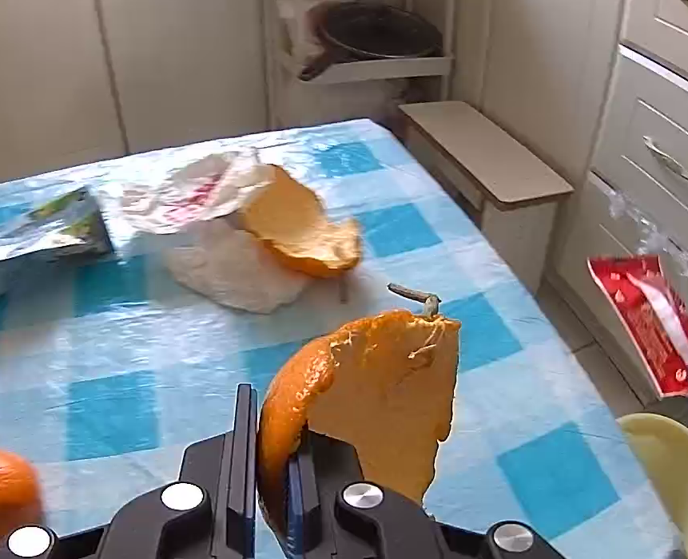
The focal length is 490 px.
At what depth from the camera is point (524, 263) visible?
0.872m

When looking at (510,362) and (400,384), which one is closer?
(400,384)

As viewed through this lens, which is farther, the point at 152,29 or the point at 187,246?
the point at 152,29

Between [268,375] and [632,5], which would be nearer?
[268,375]

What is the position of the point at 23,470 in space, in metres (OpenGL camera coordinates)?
(-0.156, -0.098, -0.195)

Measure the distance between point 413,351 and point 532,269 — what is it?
0.826 meters

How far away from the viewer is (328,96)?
1.008m

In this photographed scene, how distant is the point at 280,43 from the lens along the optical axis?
103.0 cm

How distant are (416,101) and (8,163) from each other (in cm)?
101.5

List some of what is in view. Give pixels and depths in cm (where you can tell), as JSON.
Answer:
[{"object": "orange peel", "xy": [367, 394]}, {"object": "bench", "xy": [487, 151], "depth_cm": 85.5}]

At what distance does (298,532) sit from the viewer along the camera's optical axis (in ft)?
0.239

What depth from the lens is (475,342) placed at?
0.301 metres

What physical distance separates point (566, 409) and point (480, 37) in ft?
2.902

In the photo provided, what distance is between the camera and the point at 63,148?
1.032 metres

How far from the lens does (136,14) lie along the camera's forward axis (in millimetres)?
899

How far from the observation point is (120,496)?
0.212 meters

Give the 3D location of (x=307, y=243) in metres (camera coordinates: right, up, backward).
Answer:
(-0.026, 0.026, -0.357)

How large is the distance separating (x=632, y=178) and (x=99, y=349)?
740 millimetres
